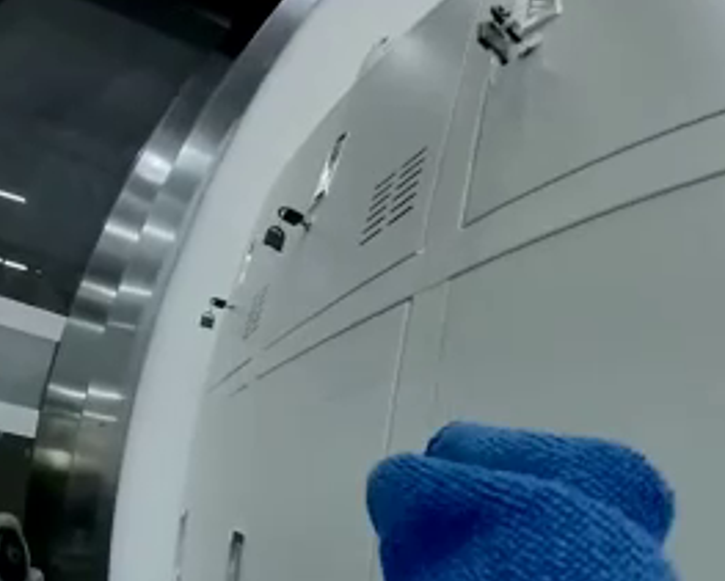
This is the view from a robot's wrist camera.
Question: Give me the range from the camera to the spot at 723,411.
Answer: 3.0 in.

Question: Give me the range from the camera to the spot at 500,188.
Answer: 8.3 in.

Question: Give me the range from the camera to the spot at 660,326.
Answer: 4.1 in.

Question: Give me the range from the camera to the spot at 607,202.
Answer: 5.7 in.

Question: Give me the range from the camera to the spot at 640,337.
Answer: 4.2 in.

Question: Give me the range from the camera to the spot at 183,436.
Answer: 26.8 in.

